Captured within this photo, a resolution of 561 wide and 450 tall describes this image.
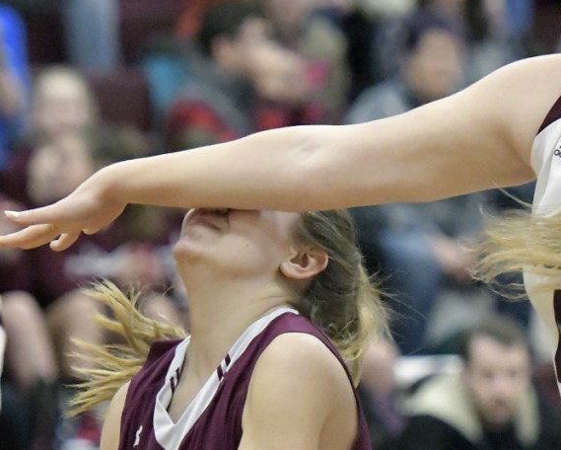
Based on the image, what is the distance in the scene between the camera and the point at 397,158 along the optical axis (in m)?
5.67

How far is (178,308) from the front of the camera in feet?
45.6

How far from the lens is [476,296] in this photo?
1594 centimetres

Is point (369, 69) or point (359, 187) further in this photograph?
point (369, 69)

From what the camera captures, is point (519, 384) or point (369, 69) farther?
point (369, 69)

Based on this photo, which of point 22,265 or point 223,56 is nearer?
point 22,265

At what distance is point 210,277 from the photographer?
5.75m

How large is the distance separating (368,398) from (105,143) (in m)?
2.34

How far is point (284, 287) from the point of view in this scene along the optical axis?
588 cm

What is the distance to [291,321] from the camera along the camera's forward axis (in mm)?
5572

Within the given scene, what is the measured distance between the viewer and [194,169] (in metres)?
5.73

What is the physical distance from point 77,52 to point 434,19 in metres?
2.28

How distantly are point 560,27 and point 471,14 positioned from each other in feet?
9.76

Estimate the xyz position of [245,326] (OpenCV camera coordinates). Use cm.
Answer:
(-6, 18, 576)

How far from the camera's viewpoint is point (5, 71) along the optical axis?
51.6 ft

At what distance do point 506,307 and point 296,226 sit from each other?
10.4m

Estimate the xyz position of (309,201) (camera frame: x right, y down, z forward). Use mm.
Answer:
(51, -42, 5658)

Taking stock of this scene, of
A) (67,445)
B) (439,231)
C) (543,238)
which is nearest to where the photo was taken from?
(543,238)

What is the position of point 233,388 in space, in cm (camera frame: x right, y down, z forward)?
(-8, 29, 553)

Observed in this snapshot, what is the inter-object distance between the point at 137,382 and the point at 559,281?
117 cm

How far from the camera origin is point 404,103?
16560 mm

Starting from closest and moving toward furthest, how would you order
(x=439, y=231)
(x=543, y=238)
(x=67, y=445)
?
(x=543, y=238) → (x=67, y=445) → (x=439, y=231)

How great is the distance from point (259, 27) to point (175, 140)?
1709 mm
